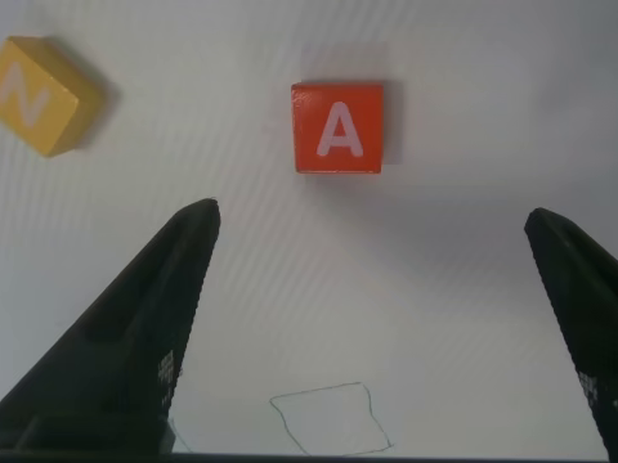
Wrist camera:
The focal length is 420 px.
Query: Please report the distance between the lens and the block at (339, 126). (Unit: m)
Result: About 0.140 meters.
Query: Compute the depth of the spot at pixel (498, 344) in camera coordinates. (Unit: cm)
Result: About 18.0 centimeters.
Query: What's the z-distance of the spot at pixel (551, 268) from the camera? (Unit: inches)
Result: About 4.2 inches.
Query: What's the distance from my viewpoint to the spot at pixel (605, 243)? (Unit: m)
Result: About 0.156 meters.
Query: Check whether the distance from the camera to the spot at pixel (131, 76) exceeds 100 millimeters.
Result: Yep.
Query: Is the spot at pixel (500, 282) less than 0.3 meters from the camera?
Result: Yep.
